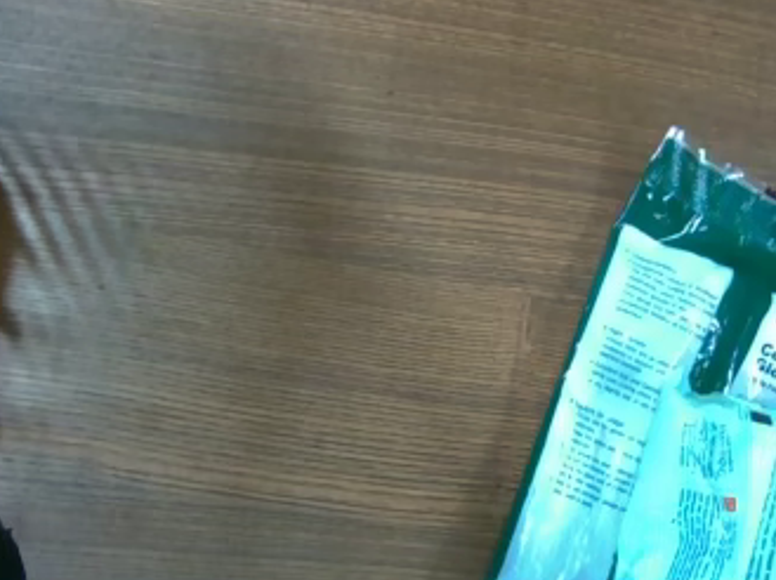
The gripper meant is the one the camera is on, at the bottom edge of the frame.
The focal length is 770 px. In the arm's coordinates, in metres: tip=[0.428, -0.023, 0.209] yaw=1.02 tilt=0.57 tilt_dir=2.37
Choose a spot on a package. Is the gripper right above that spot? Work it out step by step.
Package: at (741, 288)
Where the gripper would land: (374, 423)
Error right in the picture ≈ 0.153 m
Error up in the picture ≈ 0.058 m
Picture right, in the arm's axes = (cos(yaw), sin(yaw)) = (cos(1.02), sin(1.02)) = (0.523, 0.852)
Picture up, in the arm's axes = (-sin(yaw), cos(yaw)) = (-0.852, 0.523)
Move = error right × picture right + error up × picture up = 0.153 × (0.523, 0.852) + 0.058 × (-0.852, 0.523) = (0.031, 0.161) m
New position = tip + move = (0.428, -0.023) + (0.031, 0.161) = (0.459, 0.138) m
Length of the move = √(0.031² + 0.161²) = 0.164 m
Lined up (within 0.02 m)? 0.164 ≥ 0.02, so no
